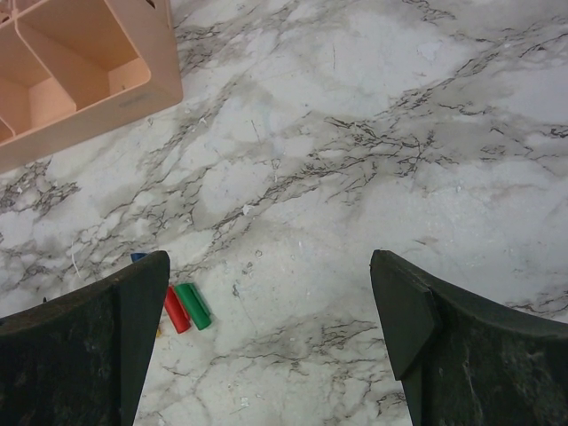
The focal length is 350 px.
How far left/right must the TCP travel to sit in line with the green cap? -> Left by 70 mm.
gripper pushed 20 mm where it points... still short of the green cap? -> Yes.
